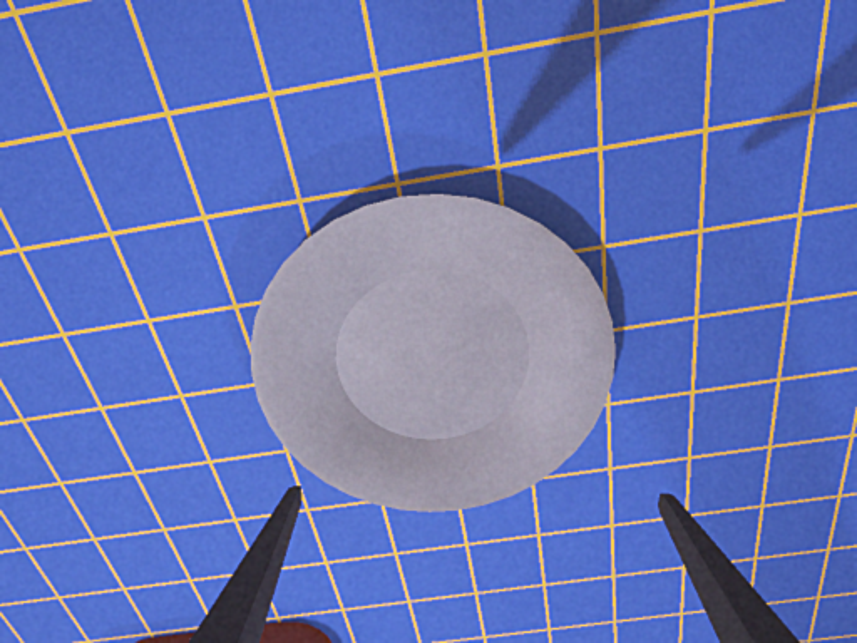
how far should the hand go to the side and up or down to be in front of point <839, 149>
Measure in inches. right 5.8; up 2.5
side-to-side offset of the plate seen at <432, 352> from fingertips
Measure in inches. left 0.5
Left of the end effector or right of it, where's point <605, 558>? right
